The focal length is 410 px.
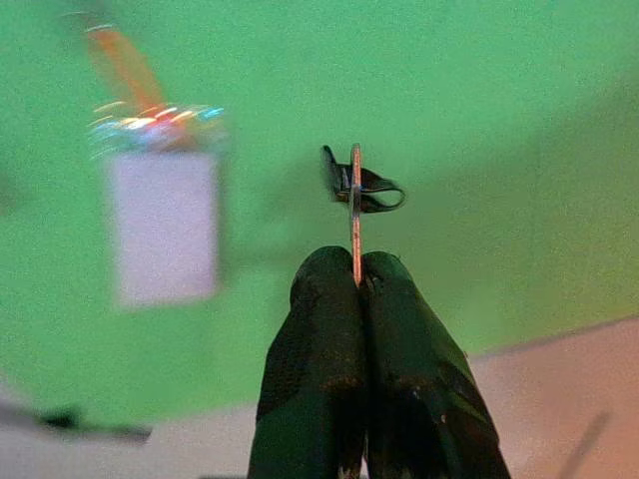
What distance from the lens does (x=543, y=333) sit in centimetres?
35.0

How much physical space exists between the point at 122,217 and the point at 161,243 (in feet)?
0.083

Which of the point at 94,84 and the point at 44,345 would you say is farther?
the point at 44,345

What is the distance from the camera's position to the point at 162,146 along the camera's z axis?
0.222m

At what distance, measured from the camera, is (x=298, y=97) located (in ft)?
0.729

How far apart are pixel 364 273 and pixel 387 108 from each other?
0.170 m

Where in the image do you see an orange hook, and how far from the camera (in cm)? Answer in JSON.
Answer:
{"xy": [125, 65], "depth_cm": 20.1}

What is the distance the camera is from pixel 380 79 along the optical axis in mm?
223

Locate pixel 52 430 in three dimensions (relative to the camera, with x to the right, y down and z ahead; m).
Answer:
(-0.238, 0.169, 0.356)

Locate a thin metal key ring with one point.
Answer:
(355, 215)

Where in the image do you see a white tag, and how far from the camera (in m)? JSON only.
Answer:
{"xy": [165, 234], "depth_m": 0.232}

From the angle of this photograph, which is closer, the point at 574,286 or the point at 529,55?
the point at 529,55

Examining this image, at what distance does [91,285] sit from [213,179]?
0.117m

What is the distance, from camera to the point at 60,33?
190 mm

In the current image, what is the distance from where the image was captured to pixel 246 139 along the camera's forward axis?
23.0cm

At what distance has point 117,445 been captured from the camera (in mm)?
377

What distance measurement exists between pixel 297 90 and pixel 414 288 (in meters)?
0.170

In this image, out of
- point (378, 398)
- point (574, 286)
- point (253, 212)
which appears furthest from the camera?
point (574, 286)

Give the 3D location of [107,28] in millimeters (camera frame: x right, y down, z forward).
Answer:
(-102, -99, 191)

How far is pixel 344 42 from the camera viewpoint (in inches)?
8.30
